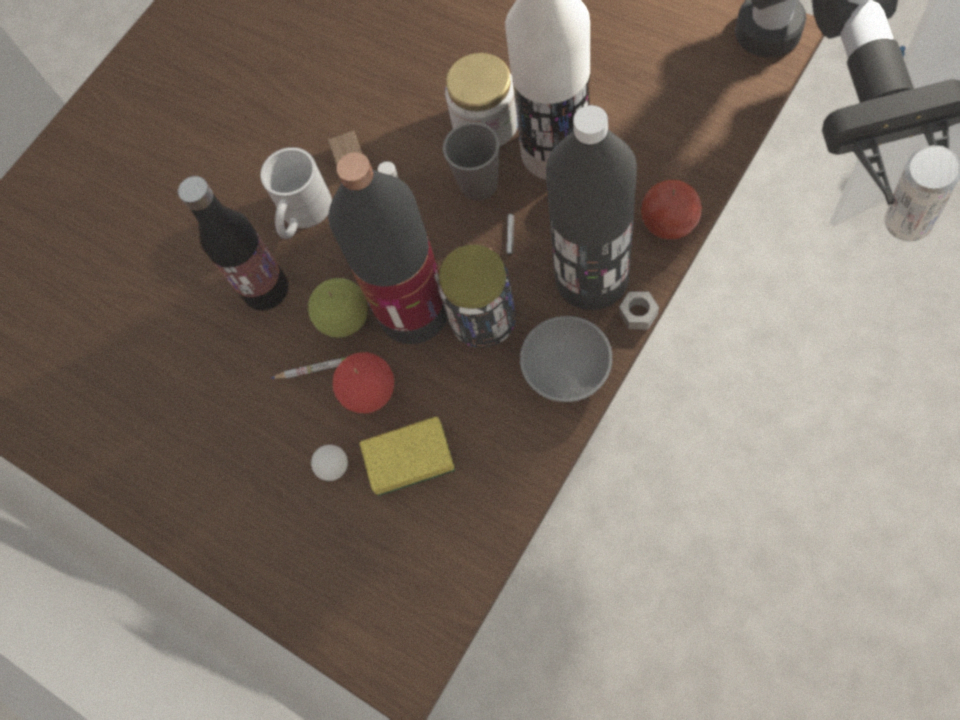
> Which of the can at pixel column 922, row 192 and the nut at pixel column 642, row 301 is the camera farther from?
The nut.
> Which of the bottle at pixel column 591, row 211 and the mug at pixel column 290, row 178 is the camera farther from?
The mug.
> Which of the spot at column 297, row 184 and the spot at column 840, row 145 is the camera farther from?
The spot at column 297, row 184.
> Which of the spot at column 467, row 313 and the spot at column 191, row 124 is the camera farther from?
The spot at column 191, row 124.
